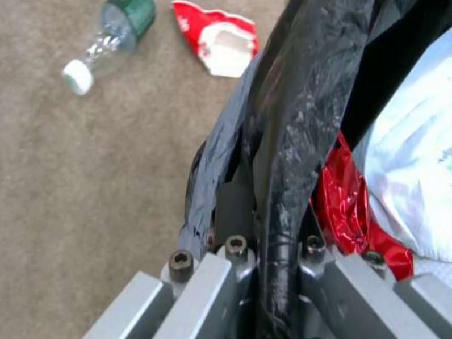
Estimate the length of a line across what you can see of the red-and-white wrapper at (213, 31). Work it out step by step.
Real span ≈ 10.4 cm
Opposite edges: (205, 67), (219, 10)
Span in the image = √((219 − 205)² + (67 − 10)²) = 59 px
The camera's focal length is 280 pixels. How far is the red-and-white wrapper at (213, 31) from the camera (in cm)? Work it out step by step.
Distance = focal length × real span / span in the image = 280 × 10.4 / 59 = 49.4 cm
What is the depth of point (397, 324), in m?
0.06
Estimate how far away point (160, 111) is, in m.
0.44
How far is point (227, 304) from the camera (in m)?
0.08
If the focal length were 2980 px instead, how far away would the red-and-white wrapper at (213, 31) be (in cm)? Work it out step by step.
Distance = focal length × real span / span in the image = 2980 × 10.4 / 59 = 525.3 cm
